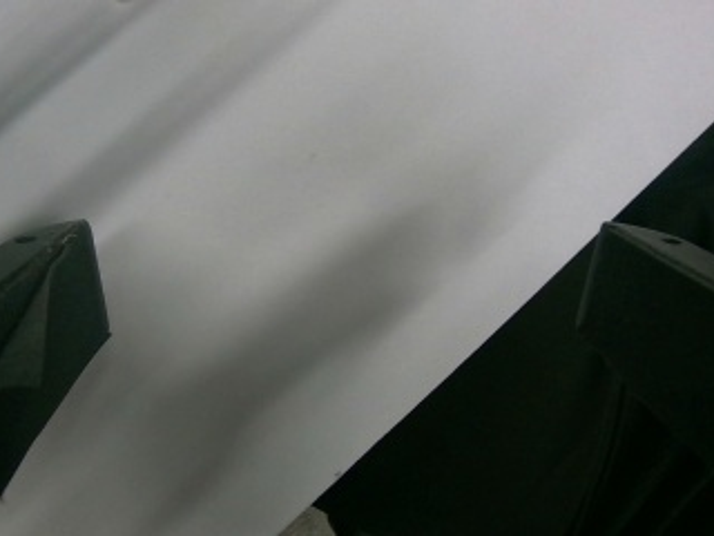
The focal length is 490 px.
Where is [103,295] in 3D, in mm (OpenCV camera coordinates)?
(-50, 6, 92)

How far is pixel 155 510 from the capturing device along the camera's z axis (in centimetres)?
10.8

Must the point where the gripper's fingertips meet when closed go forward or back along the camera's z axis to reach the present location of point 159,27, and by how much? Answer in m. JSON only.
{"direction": "back", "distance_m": 0.020}

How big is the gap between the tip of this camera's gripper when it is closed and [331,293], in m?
0.01

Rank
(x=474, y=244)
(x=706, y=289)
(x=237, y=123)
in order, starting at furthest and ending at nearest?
(x=474, y=244) > (x=237, y=123) > (x=706, y=289)

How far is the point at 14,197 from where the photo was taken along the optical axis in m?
0.09

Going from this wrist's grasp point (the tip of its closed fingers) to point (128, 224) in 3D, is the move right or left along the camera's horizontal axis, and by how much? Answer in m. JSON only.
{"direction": "left", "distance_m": 0.042}

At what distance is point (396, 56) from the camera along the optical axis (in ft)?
0.34

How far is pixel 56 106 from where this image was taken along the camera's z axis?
8.4cm

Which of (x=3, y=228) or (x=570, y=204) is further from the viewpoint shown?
(x=570, y=204)

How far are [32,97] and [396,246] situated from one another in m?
0.08

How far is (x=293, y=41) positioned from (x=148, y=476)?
0.326 ft

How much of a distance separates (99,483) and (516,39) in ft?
0.45

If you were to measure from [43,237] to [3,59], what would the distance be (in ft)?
0.11

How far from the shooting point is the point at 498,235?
124mm

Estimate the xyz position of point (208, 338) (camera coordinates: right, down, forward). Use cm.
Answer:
(-3.2, 1.5, 10.4)

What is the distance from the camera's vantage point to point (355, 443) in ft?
0.40

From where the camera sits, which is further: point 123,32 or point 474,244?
point 474,244

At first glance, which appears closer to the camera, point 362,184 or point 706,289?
point 706,289

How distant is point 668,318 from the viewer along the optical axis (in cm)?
7.7

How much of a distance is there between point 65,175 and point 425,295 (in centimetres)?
8.2

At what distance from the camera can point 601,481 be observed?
20.9 cm

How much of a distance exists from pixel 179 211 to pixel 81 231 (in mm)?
19

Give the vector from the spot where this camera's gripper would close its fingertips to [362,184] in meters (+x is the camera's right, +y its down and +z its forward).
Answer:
(0.004, -0.014, 0.000)

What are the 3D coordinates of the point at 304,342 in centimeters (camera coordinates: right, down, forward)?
(-1.2, 1.7, 11.2)

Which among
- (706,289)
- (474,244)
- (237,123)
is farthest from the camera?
(474,244)

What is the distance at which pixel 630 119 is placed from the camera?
0.13 m
